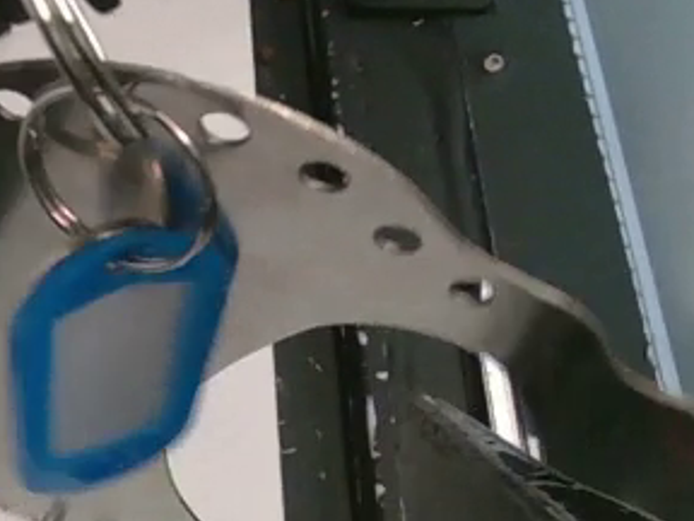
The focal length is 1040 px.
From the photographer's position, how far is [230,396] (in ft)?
1.334

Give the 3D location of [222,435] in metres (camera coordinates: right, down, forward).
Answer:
(-0.049, 0.068, 0.399)

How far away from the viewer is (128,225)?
0.318ft

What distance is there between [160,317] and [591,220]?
1.266 feet

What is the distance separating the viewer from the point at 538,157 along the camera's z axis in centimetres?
48.3

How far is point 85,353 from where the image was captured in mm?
107

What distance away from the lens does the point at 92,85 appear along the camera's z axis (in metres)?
0.077

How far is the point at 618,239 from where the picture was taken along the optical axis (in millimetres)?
470

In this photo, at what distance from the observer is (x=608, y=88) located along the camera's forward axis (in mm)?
512

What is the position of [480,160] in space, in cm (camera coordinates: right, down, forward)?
(5.6, -4.4, 47.6)

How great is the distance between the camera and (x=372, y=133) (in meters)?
0.474

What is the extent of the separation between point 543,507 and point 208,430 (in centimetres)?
30.4

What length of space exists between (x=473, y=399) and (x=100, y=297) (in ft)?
1.090

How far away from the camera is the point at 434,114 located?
1.591ft

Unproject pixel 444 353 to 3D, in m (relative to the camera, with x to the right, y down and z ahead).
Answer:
(0.037, 0.038, 0.430)

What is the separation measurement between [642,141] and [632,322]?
0.094 m
